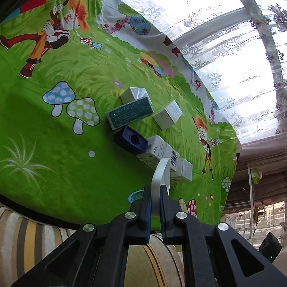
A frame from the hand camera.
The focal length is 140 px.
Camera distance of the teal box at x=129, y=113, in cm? 19.8 centimeters.
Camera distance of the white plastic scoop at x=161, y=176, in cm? 10.9 centimeters.
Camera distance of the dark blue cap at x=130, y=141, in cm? 20.9 centimeters.
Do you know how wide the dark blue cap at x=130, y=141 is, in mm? 36 millimeters.
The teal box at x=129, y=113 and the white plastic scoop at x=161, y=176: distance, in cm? 12.7 centimeters.
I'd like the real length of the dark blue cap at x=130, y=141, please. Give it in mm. 56 millimeters.
